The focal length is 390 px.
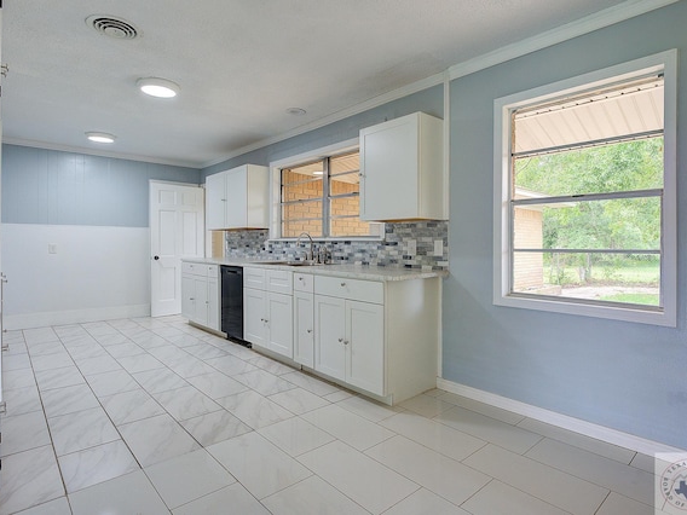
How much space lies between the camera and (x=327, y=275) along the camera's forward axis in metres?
3.05

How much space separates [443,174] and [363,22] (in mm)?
1199

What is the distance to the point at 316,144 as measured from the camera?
4246 mm

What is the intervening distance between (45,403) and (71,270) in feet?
10.7

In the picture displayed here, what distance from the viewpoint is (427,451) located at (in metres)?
2.12

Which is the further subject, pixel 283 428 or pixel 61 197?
pixel 61 197

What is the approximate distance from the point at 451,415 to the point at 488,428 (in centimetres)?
25

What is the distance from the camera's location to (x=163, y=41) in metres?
2.52

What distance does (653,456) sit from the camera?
207 centimetres

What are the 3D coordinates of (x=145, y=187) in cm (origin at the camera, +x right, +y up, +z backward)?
(-302, 106, -594)

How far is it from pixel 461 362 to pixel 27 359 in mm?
3979

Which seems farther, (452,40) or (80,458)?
(452,40)

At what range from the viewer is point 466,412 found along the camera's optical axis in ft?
8.58

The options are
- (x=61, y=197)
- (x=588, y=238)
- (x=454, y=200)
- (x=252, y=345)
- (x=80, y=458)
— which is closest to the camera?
(x=80, y=458)

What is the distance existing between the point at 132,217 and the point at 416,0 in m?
5.19

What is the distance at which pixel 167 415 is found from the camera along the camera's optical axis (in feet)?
8.26

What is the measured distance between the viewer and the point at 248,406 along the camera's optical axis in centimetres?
267

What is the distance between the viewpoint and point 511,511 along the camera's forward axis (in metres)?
1.64

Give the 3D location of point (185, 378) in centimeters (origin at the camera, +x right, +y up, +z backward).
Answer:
(-129, -100, -319)

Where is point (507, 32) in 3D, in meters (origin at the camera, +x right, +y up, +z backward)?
(1.02, 1.40, -2.45)

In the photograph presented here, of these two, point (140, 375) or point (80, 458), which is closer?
point (80, 458)

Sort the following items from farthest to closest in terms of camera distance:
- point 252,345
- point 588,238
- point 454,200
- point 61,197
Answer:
point 61,197, point 252,345, point 454,200, point 588,238

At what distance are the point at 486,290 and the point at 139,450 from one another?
2.34 meters
